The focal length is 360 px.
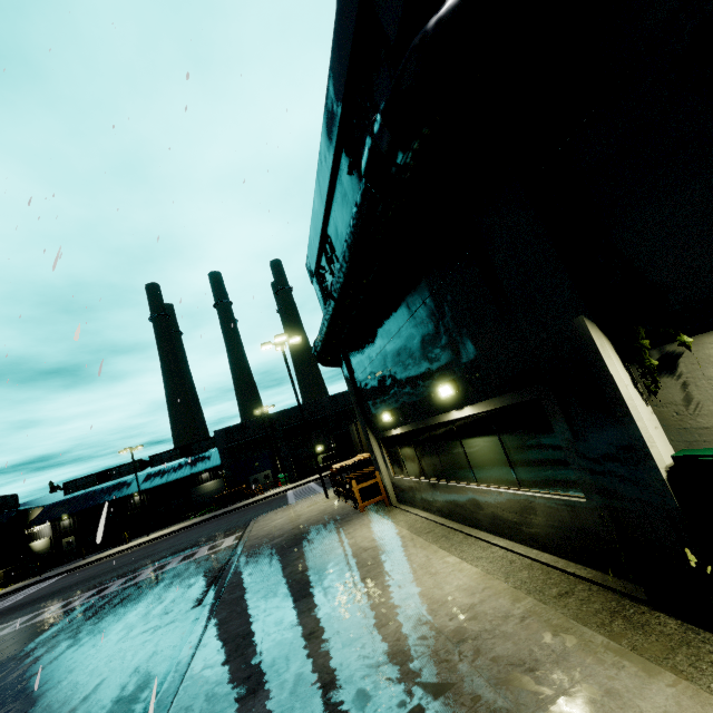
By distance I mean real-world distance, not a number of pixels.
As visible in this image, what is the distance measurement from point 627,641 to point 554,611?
76 cm

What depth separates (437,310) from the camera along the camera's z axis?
23.5ft

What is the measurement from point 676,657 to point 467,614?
2254 millimetres

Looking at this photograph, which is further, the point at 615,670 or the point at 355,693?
the point at 355,693

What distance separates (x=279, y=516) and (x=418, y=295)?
17.2m

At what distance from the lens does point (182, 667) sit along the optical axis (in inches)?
242

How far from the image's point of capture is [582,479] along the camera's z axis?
4.81 meters

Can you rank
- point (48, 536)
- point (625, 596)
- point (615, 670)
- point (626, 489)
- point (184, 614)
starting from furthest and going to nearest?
point (48, 536) → point (184, 614) → point (625, 596) → point (626, 489) → point (615, 670)

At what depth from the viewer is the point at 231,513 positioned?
36031 millimetres

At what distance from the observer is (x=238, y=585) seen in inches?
387

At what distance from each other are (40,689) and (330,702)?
28.8 feet

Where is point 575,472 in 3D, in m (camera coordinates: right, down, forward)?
(3.00, 1.60, 4.89)

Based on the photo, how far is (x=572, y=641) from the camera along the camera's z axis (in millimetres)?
3775

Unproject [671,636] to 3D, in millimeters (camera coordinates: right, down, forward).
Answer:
(3169, 2821, 3590)

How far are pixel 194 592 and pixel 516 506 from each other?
1103 centimetres

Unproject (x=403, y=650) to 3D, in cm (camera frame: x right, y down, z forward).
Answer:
(61, 378, 459)

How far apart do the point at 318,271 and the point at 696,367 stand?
45.0 feet

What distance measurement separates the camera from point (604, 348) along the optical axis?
3811 mm

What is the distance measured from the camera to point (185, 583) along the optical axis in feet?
43.9

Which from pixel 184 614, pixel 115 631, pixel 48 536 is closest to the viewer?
pixel 184 614

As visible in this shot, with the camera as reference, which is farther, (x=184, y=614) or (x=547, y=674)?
(x=184, y=614)

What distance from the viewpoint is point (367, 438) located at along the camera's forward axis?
1455 cm

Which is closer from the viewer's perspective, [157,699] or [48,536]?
[157,699]
